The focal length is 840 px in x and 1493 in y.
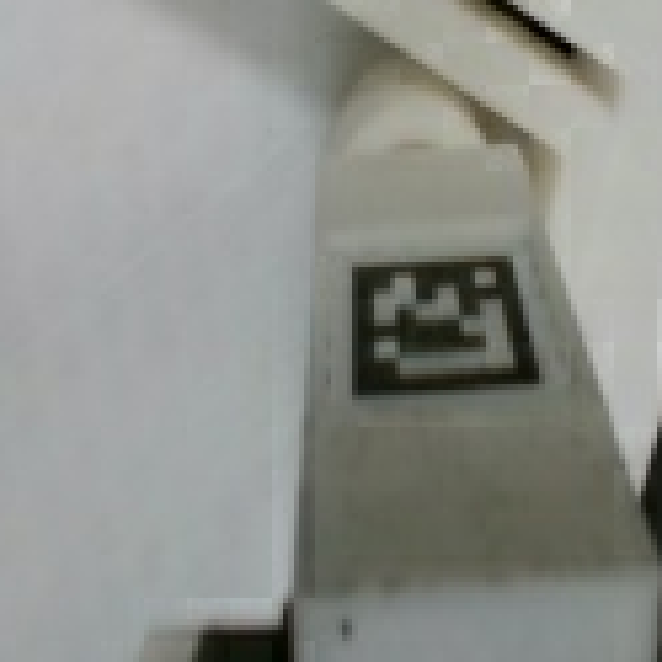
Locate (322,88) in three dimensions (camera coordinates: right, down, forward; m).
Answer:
(-0.002, -0.026, 0.161)

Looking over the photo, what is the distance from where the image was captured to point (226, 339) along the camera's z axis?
172 millimetres

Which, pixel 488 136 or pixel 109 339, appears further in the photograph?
pixel 109 339

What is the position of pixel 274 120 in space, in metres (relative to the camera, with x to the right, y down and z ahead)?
(-0.011, -0.023, 0.163)

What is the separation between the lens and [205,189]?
16.7cm

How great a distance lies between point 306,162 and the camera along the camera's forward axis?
0.540 feet

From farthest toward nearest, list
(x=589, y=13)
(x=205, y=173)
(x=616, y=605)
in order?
(x=205, y=173) → (x=589, y=13) → (x=616, y=605)

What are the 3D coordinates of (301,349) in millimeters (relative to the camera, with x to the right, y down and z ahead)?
(-6, 2, 172)

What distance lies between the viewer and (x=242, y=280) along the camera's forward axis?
17.0 cm

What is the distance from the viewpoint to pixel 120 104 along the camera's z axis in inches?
6.46

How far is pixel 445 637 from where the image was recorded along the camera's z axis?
0.07 meters

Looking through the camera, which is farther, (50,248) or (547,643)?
(50,248)

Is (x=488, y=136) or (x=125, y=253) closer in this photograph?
(x=488, y=136)

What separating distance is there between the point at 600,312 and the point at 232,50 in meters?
0.07

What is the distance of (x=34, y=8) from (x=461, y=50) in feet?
0.27

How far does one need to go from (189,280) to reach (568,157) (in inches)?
3.01

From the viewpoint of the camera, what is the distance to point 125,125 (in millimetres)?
165

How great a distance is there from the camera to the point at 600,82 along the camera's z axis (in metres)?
0.13

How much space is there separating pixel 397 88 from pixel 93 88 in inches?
2.33

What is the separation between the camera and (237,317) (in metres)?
0.17

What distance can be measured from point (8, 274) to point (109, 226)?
0.81 inches

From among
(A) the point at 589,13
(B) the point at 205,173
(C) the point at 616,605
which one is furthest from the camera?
(B) the point at 205,173

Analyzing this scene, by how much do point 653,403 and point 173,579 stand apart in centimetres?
10.0
